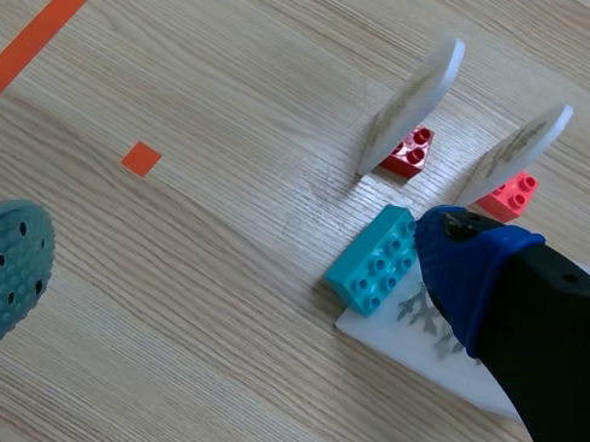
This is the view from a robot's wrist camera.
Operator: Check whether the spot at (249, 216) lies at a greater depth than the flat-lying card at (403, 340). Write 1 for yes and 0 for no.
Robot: 1
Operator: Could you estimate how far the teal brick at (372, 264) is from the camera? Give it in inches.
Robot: About 11.3 inches
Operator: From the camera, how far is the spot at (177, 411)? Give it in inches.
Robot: About 11.1 inches
